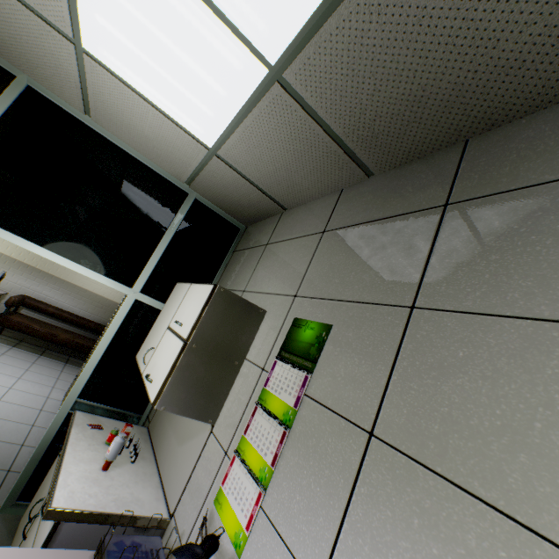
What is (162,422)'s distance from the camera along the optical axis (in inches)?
97.0

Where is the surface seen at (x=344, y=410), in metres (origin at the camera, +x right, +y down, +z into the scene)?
(0.25, 0.52, 1.11)

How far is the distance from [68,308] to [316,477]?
785 centimetres

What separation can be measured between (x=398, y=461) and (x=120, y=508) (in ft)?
5.23

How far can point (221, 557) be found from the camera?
4.02ft

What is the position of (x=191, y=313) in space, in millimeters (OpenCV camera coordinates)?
(-595, 228, 1894)

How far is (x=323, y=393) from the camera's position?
123 cm

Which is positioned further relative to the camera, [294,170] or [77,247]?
[77,247]

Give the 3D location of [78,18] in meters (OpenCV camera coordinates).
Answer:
(-1.16, -1.51, 1.63)

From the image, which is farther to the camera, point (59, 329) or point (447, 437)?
point (59, 329)

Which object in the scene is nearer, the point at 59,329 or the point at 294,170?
the point at 294,170

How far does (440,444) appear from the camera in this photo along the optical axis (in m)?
0.81

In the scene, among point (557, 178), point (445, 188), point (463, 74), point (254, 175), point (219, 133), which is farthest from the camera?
point (254, 175)

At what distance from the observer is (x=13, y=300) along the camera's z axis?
18.6 ft

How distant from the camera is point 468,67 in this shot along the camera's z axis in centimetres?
105

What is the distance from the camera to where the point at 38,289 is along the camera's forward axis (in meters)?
6.56

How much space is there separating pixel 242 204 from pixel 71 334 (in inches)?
244

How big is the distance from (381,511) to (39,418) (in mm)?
4790

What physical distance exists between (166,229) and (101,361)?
4.72 feet

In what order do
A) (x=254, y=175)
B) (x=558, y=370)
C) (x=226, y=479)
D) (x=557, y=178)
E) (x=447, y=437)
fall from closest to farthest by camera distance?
1. (x=558, y=370)
2. (x=447, y=437)
3. (x=557, y=178)
4. (x=226, y=479)
5. (x=254, y=175)

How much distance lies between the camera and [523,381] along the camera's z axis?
0.73 meters

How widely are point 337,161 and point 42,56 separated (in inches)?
90.7

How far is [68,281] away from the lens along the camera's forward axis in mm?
6858
